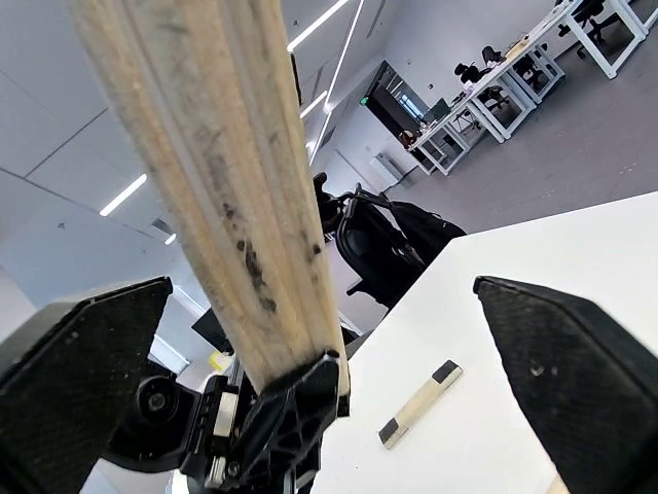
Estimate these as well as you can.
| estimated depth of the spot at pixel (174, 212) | 8.3 centimetres. |
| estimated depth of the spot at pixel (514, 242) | 51.2 centimetres. |
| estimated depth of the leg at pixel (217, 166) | 7.7 centimetres. |
